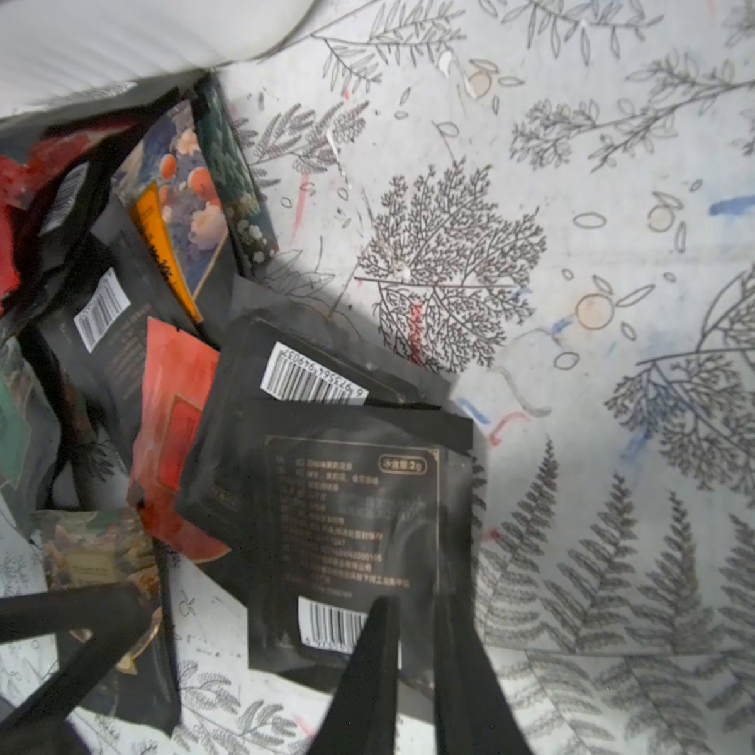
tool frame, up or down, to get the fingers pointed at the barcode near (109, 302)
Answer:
up
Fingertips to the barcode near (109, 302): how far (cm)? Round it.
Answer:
16 centimetres
